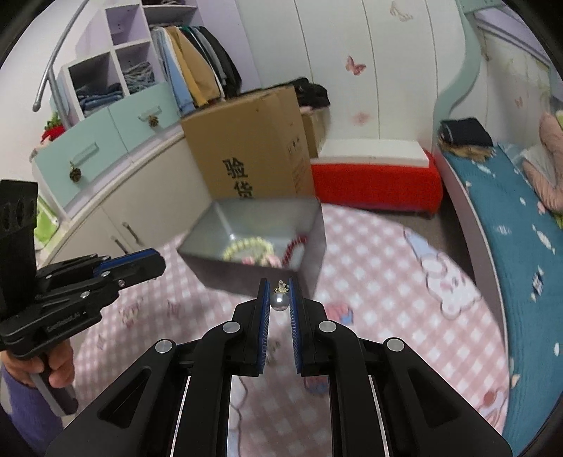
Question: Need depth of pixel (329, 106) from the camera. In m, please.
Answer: 1.21

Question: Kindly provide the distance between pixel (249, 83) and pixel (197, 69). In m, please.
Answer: 0.45

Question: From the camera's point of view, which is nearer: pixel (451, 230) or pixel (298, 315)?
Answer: pixel (298, 315)

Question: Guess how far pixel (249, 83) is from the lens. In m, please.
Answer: 1.19

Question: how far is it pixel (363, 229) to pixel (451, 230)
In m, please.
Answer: 1.21

